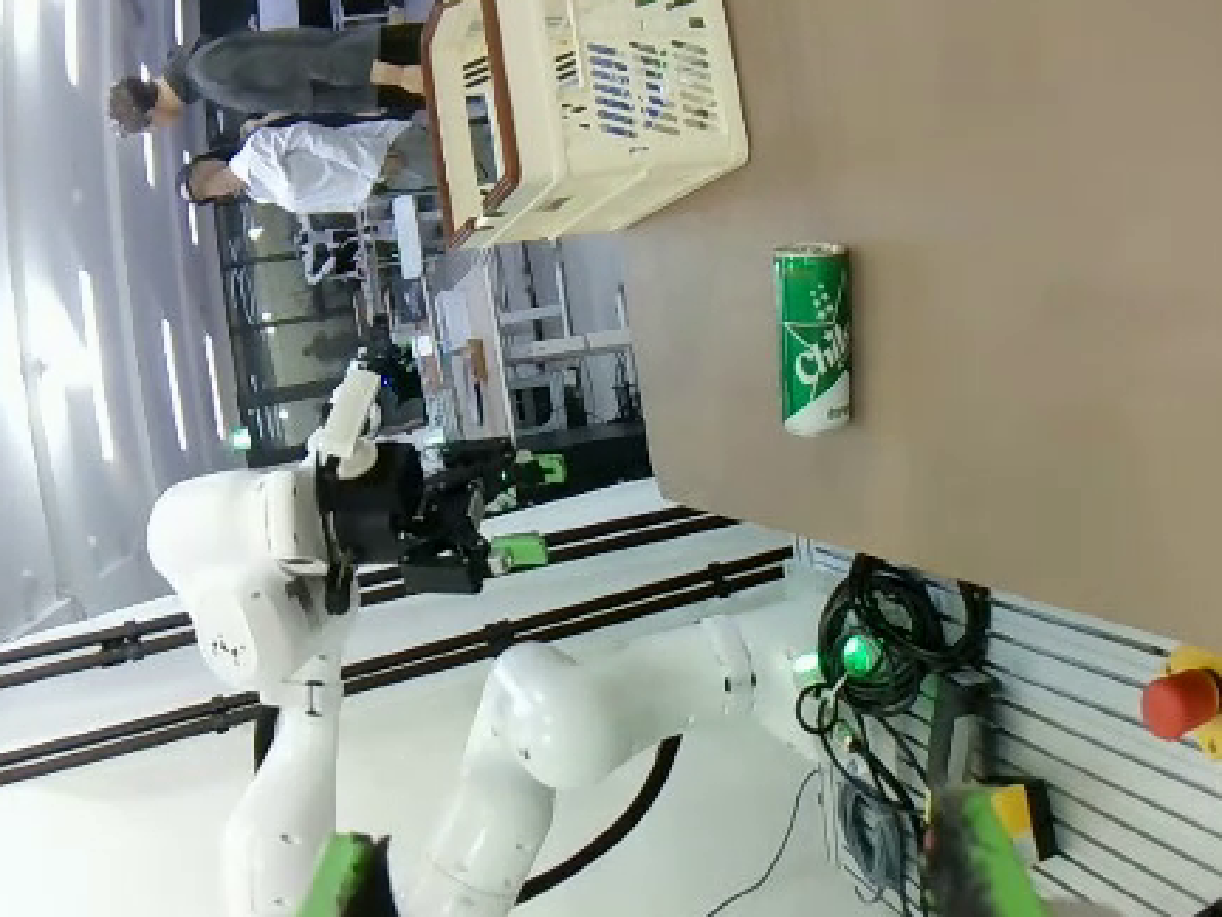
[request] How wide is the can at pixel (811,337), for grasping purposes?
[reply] 5.1 centimetres.
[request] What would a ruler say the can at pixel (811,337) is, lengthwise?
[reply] 13.8 centimetres.
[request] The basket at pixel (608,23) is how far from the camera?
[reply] 73.8 centimetres.
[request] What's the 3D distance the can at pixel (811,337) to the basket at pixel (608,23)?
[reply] 31.0 centimetres.
